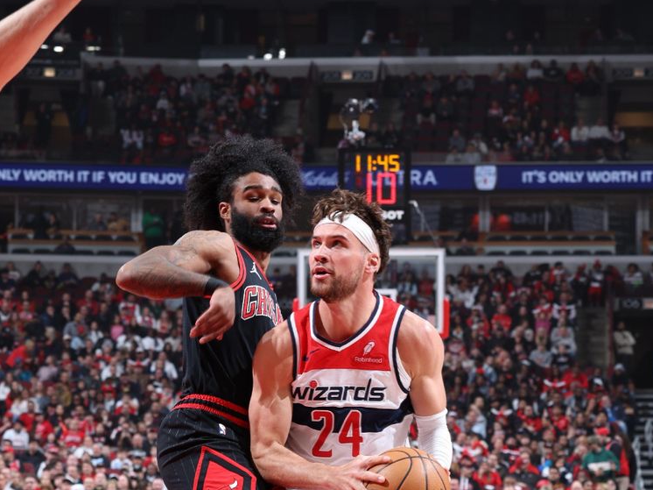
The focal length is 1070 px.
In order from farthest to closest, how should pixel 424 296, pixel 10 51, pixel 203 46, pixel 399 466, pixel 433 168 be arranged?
pixel 203 46, pixel 433 168, pixel 424 296, pixel 399 466, pixel 10 51

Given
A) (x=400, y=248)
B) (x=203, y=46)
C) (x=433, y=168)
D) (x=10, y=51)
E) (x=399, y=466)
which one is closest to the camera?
(x=10, y=51)

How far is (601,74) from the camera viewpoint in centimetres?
2896

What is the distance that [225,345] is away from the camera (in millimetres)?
4840

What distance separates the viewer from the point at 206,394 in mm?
4850

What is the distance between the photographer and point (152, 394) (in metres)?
19.4

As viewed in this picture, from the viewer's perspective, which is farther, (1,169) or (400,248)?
(1,169)

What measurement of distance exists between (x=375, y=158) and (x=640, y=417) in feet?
32.8

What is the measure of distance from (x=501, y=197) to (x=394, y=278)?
468 inches

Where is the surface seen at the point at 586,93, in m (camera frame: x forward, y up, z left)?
(28.72, 4.06, -6.96)

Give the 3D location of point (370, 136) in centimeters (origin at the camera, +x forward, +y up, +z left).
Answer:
(2627, 266, -108)

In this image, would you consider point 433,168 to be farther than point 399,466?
Yes

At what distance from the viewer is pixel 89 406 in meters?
19.5

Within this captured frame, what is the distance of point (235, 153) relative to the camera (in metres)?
5.36

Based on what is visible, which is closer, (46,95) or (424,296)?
(424,296)

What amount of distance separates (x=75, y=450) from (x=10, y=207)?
13.5 meters

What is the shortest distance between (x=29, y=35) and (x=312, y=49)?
94.1ft

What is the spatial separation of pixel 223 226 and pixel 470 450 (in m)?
11.3

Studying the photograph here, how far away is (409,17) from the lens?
32.4 m

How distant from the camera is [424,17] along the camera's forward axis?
32322mm

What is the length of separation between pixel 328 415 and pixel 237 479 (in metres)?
0.49

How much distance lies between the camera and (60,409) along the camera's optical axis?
18.5m

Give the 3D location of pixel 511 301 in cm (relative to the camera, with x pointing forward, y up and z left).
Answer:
(2256, -120, -390)
